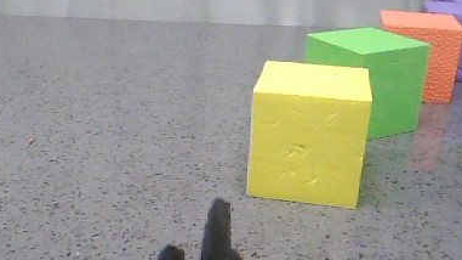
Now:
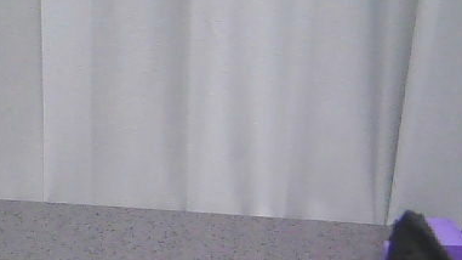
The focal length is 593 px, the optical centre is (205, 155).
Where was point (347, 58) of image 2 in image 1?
out of view
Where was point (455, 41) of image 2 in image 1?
out of view
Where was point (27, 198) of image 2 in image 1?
[45, 15]
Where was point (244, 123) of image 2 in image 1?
out of view
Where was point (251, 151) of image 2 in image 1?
out of view
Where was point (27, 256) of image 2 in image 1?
[48, 45]
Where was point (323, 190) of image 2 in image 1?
out of view
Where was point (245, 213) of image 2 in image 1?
[271, 23]
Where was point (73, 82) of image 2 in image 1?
out of view
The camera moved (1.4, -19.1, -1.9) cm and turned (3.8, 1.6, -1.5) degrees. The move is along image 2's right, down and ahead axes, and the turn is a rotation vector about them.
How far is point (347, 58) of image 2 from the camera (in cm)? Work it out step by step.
Same point in image 1: out of view, so can't triangulate
Depth ≈ 69.9 cm
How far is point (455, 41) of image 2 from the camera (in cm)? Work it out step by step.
Same point in image 1: out of view, so can't triangulate
Depth ≈ 67.1 cm
